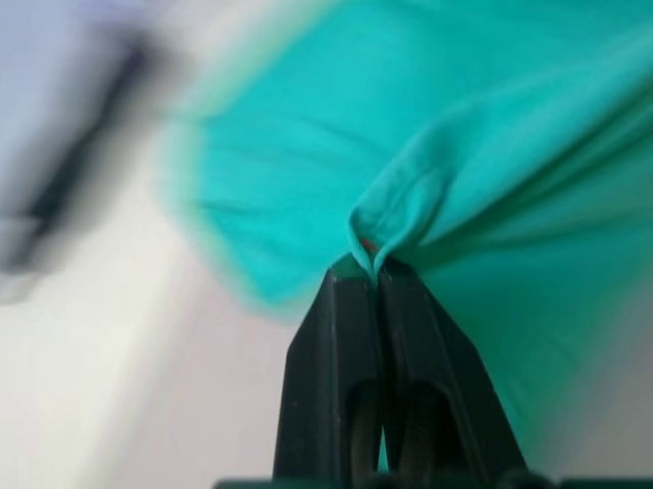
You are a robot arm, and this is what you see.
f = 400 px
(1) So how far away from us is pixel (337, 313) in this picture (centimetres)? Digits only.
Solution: 7.2
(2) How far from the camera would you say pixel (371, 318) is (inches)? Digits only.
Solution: 2.8
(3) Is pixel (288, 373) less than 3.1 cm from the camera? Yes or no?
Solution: no
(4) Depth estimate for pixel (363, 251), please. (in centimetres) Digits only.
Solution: 8.8
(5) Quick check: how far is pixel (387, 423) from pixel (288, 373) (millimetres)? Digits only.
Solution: 20
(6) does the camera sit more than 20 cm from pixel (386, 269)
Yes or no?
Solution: no
